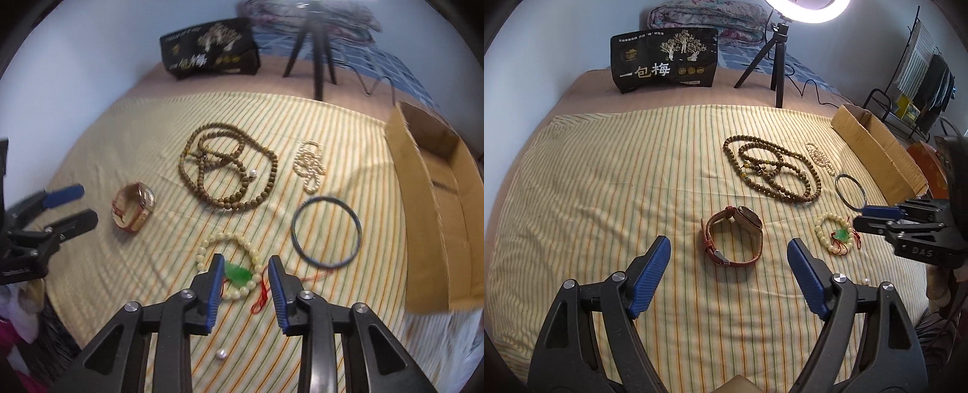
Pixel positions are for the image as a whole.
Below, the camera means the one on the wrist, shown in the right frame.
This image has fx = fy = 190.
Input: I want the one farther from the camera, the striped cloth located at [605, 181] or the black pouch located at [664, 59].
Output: black pouch
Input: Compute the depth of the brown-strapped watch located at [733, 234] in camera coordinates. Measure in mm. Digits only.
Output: 177
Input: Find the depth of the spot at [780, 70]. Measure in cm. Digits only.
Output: 32.5
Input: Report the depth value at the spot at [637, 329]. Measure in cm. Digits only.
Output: 10.6
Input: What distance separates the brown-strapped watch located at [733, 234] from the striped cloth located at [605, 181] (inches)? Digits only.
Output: 5.9
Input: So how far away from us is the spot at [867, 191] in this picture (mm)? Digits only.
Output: 266
